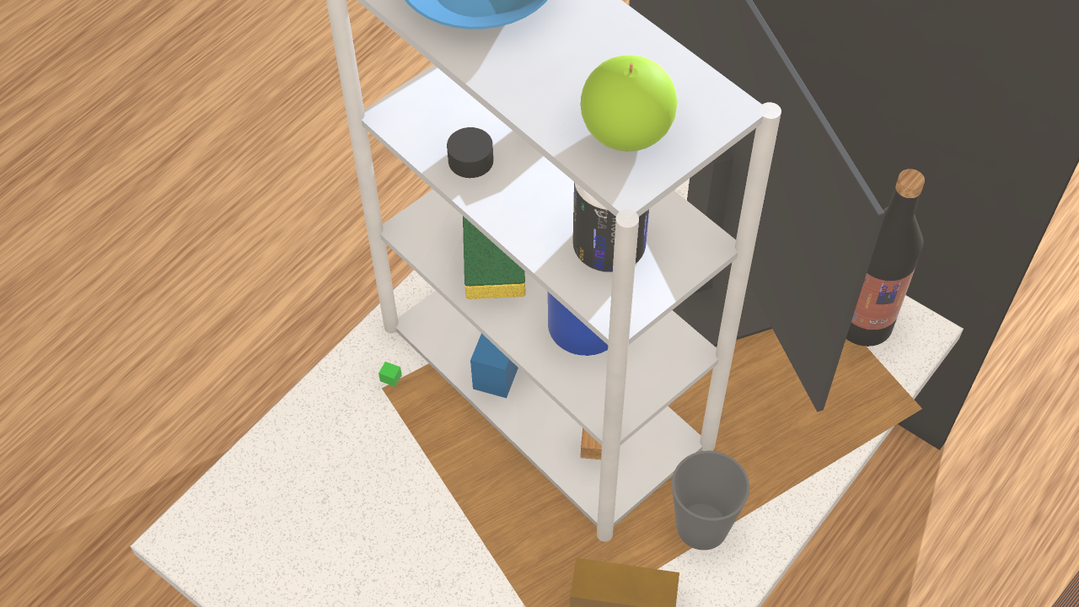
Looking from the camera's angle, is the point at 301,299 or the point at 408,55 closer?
the point at 301,299

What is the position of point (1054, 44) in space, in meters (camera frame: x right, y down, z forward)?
(0.627, -0.316, 1.736)

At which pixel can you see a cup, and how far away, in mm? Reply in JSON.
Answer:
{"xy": [708, 496], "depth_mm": 1733}

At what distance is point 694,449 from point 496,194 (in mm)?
481

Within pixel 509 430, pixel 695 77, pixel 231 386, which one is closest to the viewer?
pixel 695 77

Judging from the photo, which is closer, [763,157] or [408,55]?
[763,157]

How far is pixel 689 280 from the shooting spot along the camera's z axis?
1424mm

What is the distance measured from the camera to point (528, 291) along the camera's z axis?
1667mm

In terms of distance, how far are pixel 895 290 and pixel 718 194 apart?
25.4 cm

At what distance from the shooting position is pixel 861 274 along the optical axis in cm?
144.3

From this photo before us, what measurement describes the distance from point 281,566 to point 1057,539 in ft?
4.48

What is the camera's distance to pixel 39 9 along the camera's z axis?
3111mm

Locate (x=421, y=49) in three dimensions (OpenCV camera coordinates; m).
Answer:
(-0.110, -0.236, 1.326)

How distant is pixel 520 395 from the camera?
1826 mm

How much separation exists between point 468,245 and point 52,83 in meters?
1.67

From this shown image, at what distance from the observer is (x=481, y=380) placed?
1.81 m

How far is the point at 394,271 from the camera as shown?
2.71 m

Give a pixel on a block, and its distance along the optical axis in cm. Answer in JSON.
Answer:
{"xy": [389, 373], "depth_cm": 183.4}

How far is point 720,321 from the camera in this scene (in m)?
1.89
